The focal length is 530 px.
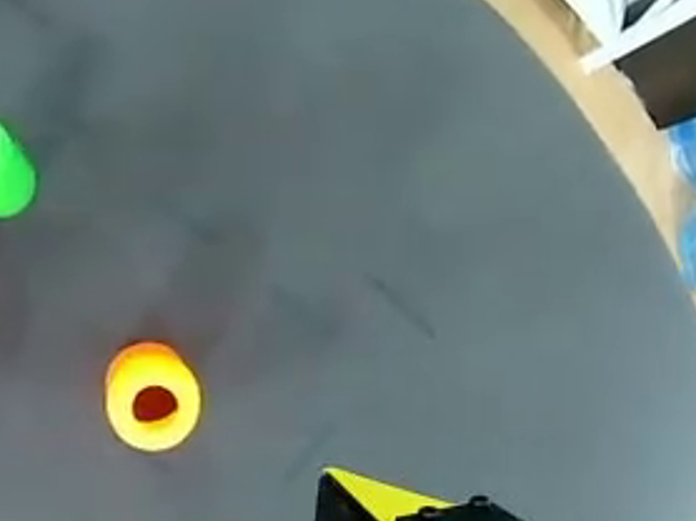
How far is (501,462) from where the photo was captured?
252 millimetres

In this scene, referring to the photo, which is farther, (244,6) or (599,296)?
(599,296)

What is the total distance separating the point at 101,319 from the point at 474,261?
17.0 cm

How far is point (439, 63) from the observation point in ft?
0.843

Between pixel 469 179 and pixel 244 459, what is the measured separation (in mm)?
165

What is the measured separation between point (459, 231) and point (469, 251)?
0.011 m

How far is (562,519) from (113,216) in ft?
0.951

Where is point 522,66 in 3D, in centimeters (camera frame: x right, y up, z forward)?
(10.8, 10.8, 28.2)

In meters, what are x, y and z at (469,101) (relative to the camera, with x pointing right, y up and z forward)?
(0.067, 0.079, 0.261)

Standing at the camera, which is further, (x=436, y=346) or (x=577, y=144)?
(x=577, y=144)

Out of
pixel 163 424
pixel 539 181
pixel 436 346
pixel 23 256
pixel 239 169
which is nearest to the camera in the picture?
pixel 163 424

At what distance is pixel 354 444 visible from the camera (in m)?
0.220

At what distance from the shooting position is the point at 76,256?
0.597ft

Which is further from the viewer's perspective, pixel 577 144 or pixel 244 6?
pixel 577 144

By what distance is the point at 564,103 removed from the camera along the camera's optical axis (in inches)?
11.51

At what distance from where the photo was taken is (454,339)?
24.3 cm

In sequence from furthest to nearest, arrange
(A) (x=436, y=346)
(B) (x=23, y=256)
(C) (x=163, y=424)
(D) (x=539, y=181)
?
(D) (x=539, y=181)
(A) (x=436, y=346)
(B) (x=23, y=256)
(C) (x=163, y=424)

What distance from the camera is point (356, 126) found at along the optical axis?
23.4 centimetres

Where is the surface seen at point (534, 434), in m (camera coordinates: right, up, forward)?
(0.106, -0.086, 0.261)

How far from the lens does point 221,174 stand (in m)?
0.208

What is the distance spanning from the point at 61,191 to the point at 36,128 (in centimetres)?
2.9

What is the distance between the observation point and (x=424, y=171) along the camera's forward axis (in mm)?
245

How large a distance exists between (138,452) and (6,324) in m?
0.073
